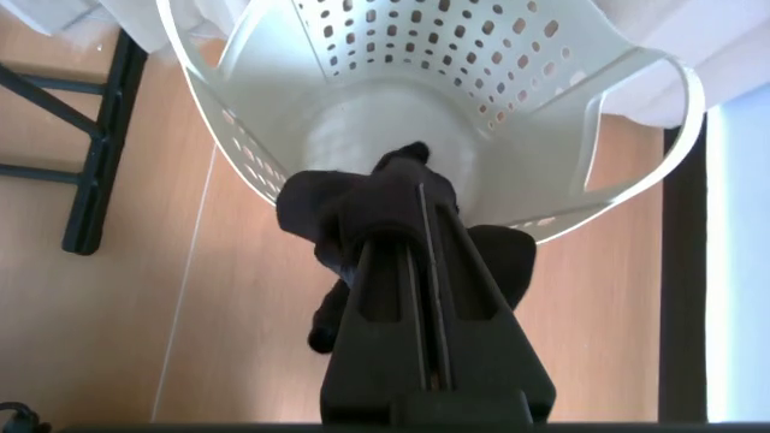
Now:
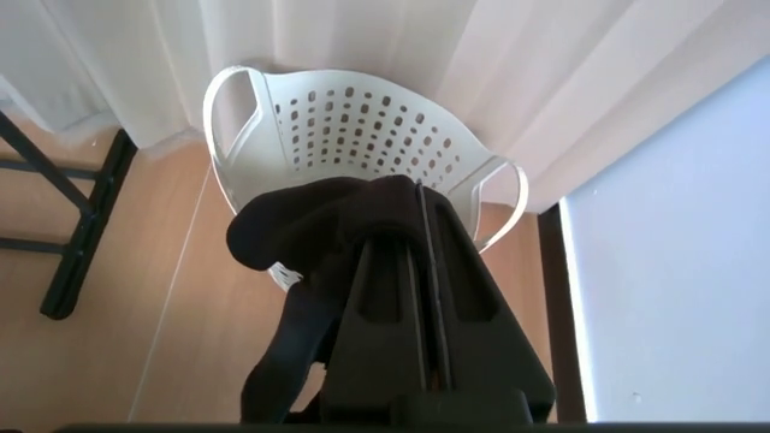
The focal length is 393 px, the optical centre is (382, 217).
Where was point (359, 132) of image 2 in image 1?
[417, 17]
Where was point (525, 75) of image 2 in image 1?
out of view
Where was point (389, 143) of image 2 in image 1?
[460, 31]
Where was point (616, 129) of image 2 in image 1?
out of view
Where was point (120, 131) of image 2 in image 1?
[122, 32]
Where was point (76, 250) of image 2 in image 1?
[90, 180]
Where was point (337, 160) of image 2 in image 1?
[389, 59]
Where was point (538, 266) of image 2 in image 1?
[656, 202]
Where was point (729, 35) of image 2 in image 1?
out of view
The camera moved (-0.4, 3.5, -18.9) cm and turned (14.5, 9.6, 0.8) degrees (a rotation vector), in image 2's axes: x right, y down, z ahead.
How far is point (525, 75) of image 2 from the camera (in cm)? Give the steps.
Match in image 1: out of view, so can't triangulate
Depth ~ 61.5 cm
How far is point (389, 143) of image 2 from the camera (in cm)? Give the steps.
Match in image 1: (460, 31)
Lens distortion: small
Without the rotation = (460, 31) rotated by (-14.5, -9.6, -0.8) degrees = (388, 144)
Shift in x = 388 - 389 = -1 px, too small to triangulate
Depth ~ 81.4 cm
